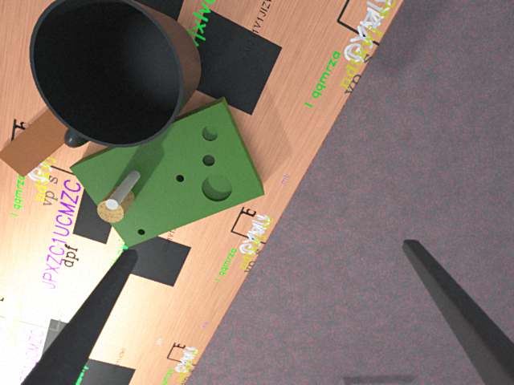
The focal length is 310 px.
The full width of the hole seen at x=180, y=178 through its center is 7 millimetres.
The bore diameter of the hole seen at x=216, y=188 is 29 millimetres.
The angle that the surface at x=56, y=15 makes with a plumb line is 0 degrees.
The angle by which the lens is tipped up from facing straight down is 26 degrees.
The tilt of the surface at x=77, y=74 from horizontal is 89 degrees.
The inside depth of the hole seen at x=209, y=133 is 3 millimetres.
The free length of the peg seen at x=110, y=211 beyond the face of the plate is 30 millimetres.
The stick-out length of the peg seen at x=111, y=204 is 57 millimetres.
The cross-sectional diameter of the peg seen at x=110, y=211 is 22 millimetres.
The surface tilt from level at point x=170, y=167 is 0 degrees.
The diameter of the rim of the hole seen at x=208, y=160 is 11 millimetres.
